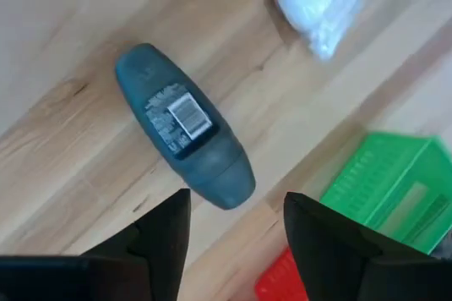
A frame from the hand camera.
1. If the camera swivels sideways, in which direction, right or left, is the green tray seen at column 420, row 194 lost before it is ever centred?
left
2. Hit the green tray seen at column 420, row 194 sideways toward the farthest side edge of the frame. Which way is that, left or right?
left
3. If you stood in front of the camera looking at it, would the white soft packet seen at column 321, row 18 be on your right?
no
